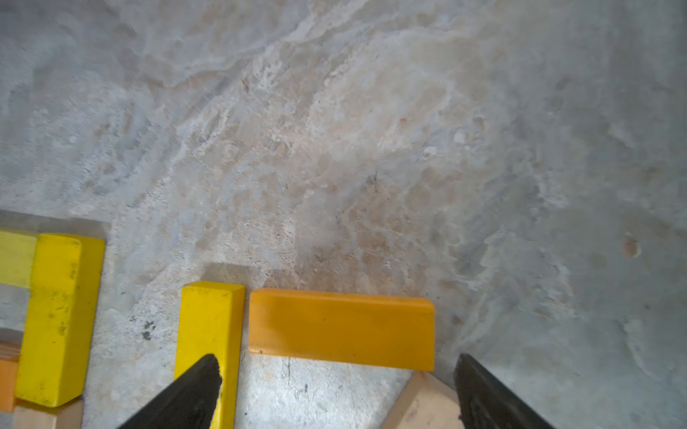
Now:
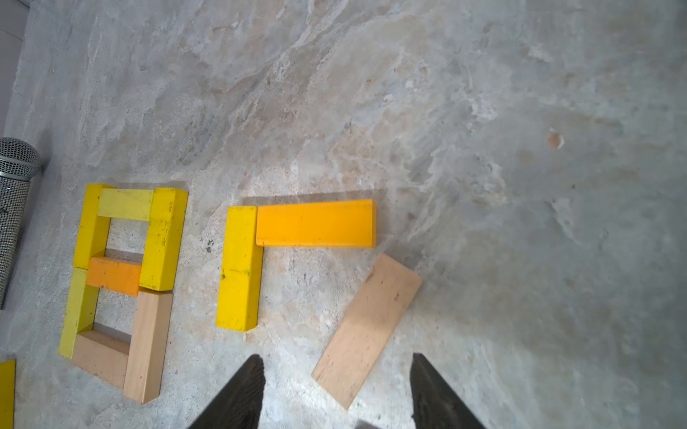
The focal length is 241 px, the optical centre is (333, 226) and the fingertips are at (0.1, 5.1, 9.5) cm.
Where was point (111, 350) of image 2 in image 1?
out of view
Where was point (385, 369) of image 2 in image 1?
out of view
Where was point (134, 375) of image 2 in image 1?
out of view
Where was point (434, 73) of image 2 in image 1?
[493, 130]
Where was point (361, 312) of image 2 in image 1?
out of view
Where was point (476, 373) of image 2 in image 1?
out of view
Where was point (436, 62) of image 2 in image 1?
[496, 115]
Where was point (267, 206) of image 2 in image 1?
[257, 289]
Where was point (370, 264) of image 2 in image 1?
[400, 379]
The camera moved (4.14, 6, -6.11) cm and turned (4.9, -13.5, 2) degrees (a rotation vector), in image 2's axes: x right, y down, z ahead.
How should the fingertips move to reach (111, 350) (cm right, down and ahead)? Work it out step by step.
Same point in image 1: out of view, so can't triangulate
Estimated depth ≈ 23.7 cm
Right of the camera ≈ -21.9 cm
Down from the camera ≈ 11.3 cm
Offset = (right, down, depth) − fingertips = (-21.9, 11.3, 23.7) − (0.1, 5.1, 9.5) = (-22.0, 6.2, 14.2) cm
Would the fingertips close on that exact spot? no
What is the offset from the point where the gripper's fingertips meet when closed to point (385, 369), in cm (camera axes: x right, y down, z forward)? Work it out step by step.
Same point in image 1: out of view, so can't triangulate
Estimated depth ≈ 15.9 cm
Right of the camera ≈ 3.5 cm
Down from the camera ≈ 8.8 cm
Offset = (right, down, depth) − fingertips = (3.5, 8.8, 15.9) − (0.1, 5.1, 9.5) = (3.4, 3.7, 6.4) cm
Would the fingertips close on that exact spot? no
